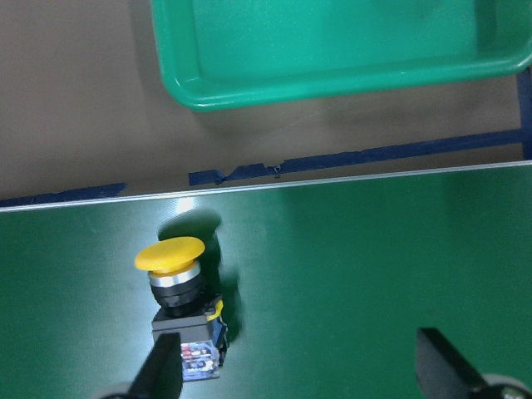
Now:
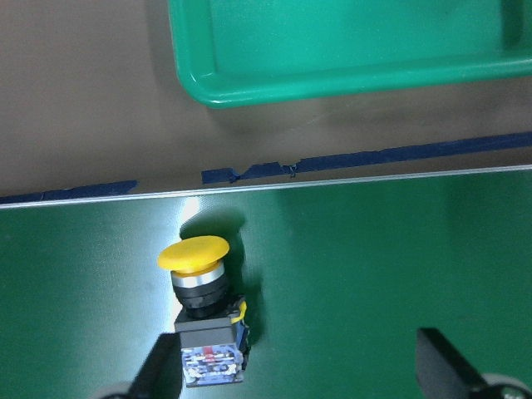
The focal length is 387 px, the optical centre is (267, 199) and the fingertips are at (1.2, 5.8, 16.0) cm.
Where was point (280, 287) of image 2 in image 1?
[257, 285]
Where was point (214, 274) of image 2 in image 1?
[189, 274]
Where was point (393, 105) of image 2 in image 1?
[374, 106]
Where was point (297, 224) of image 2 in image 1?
[274, 223]
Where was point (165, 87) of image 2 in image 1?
[151, 92]
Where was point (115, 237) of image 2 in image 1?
[95, 239]
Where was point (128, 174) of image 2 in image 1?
[116, 177]
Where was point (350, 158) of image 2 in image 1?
[332, 158]
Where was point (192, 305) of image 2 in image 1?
[169, 304]
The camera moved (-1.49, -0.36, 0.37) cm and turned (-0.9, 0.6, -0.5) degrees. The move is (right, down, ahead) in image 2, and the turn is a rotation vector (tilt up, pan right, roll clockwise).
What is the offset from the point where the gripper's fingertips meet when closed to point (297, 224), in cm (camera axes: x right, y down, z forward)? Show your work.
In image 1: (274, 223)
Lens distortion: small
With the camera's turn undone = (274, 223) rotated by (0.9, -0.6, 0.5) degrees = (270, 217)
Parallax in x = 270 - 297 = -27 px
Pixels from centre = 270 - 267 = 3 px
Depth = (focal length · move right - pixels from centre · move ahead) / parallax = (387 · (-1.49) - 3 · 0.37) / (-27) = (-576.63 - 1.11) / (-27) = -577.74 / (-27) = 21.4 cm
Right of the camera = (x - centre x) · depth / focal length = (297 - 267) · 21.4 / 387 = 1.7 cm
Down from the camera = (y - centre y) · depth / focal length = (224 - 199) · 21.4 / 387 = 1.4 cm
From the fingertips = (right, down, depth) - fingertips = (1.7, 1.4, 21.4) - (1.2, 5.8, 16.0) = (0.5, -4.4, 5.4) cm
If I closed now, would that point be between the fingertips? no
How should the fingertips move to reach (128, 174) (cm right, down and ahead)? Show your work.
In image 1: (116, 177)
Lens distortion: small
With the camera's turn undone = (116, 177) rotated by (0.9, -0.6, 0.5) degrees = (111, 169)
Parallax in x = 111 - 128 = -17 px
Pixels from centre = 111 - 267 = -156 px
Depth = (focal length · move right - pixels from centre · move ahead) / parallax = (387 · (-1.49) - (-156) · 0.37) / (-17) = (-576.63 - (-57.72)) / (-17) = -518.91 / (-17) = 30.5 cm
Right of the camera = (x - centre x) · depth / focal length = (128 - 267) · 30.5 / 387 = -11.0 cm
Down from the camera = (y - centre y) · depth / focal length = (174 - 199) · 30.5 / 387 = -2.0 cm
From the fingertips = (right, down, depth) - fingertips = (-11.0, -2.0, 30.5) - (1.2, 5.8, 16.0) = (-12.2, -7.8, 14.5) cm
If I closed now, would that point be between the fingertips? no
